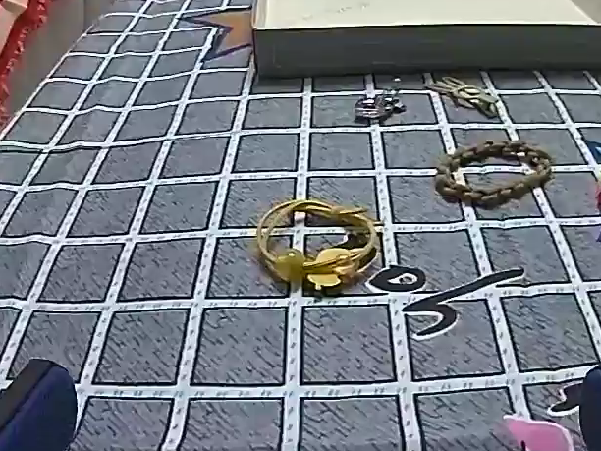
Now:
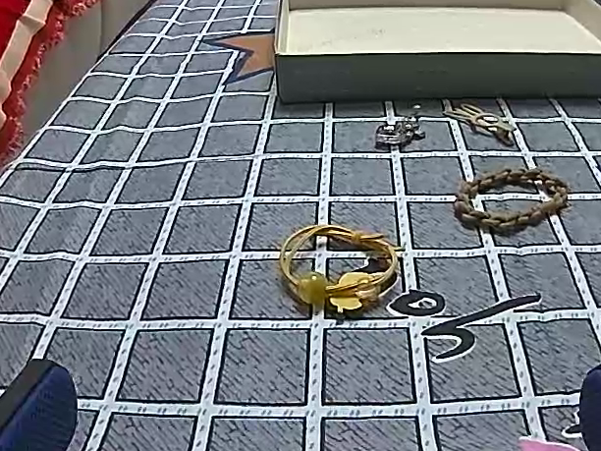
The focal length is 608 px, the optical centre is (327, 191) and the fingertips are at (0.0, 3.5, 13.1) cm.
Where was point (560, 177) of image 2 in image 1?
[543, 149]
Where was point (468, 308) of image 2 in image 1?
[450, 283]
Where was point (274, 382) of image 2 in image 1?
[251, 362]
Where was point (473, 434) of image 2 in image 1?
[456, 413]
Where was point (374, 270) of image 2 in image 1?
[353, 246]
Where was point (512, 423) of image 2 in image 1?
[495, 402]
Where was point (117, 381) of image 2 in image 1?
[93, 364]
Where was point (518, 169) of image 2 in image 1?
[500, 141]
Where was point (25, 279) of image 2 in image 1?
[2, 263]
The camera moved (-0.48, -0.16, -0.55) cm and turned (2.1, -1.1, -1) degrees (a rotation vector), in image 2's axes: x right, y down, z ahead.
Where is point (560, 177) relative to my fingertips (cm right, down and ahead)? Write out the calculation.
In image 1: (543, 149)
Lens distortion: too large to triangulate
Estimated depth ~ 32.7 cm
Right of the camera ~ 13.2 cm
Down from the camera ~ -0.8 cm
From the fingertips = (right, down, depth) - fingertips = (13.2, -0.8, 32.7) - (0.0, 3.5, 13.1) = (13.2, -4.3, 19.6) cm
Would the fingertips close on that exact spot? no
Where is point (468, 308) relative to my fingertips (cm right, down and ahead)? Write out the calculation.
In image 1: (450, 283)
Lens distortion: small
Corrected for the turn = (450, 283) rotated by (-2.1, 1.1, 1) degrees = (461, 309)
Disparity in x = 461 - 468 = -7 px, too small to triangulate
Estimated depth ~ 24.8 cm
Right of the camera ~ 6.0 cm
Down from the camera ~ 4.9 cm
From the fingertips = (right, down, depth) - fingertips = (6.0, 4.9, 24.8) - (0.0, 3.5, 13.1) = (6.0, 1.4, 11.7) cm
Would the fingertips close on that exact spot? no
